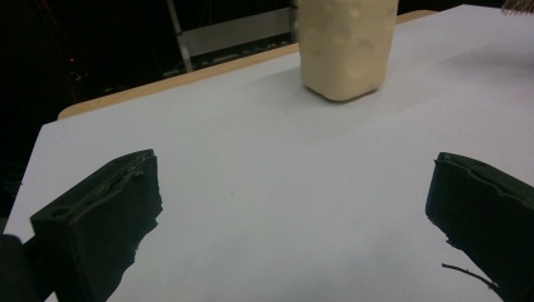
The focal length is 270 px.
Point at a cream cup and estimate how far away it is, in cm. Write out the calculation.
Pixel: (345, 47)
Opposite edges: (300, 50), (389, 50)
Size in pixels = 389 - 300 = 89 px
Physical size ≈ 9.7 cm
Depth = focal length · physical size / size in pixels = 270 · 9.7 / 89 = 29.4 cm
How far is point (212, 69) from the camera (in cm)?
49.5
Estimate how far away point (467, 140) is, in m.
0.24
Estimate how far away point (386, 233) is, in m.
0.18
